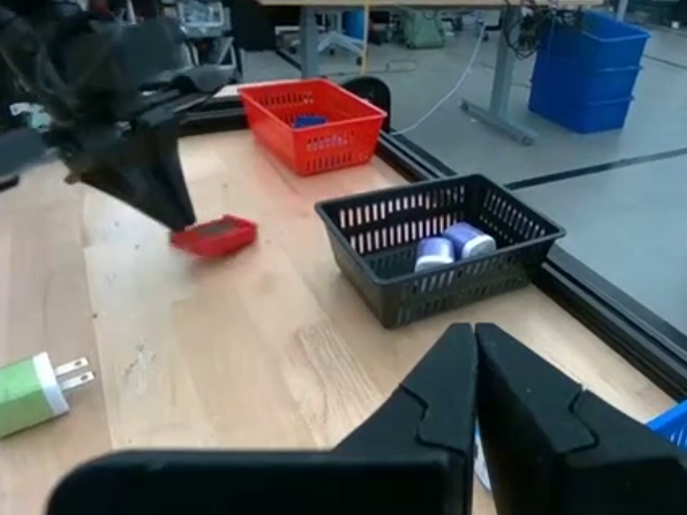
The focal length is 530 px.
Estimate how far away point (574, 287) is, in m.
0.38
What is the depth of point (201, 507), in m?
0.04
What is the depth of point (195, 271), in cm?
39.7
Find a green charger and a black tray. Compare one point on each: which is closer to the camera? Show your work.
Green charger: at (17, 394), depth: about 25.9 cm
Black tray: at (379, 221), depth: about 42.1 cm
Comparison: 25.9 < 42.1
Closer to the camera: green charger
